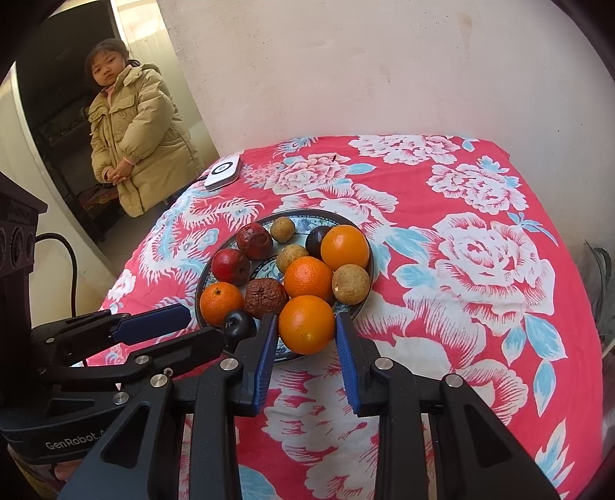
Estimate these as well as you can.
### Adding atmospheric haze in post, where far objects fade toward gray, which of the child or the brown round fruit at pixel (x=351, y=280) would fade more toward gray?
the child

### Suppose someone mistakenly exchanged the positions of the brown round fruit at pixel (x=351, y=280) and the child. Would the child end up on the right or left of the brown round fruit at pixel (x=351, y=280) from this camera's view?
right

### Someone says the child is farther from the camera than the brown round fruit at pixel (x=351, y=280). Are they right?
yes

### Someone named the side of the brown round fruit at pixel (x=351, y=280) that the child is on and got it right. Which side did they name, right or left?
left

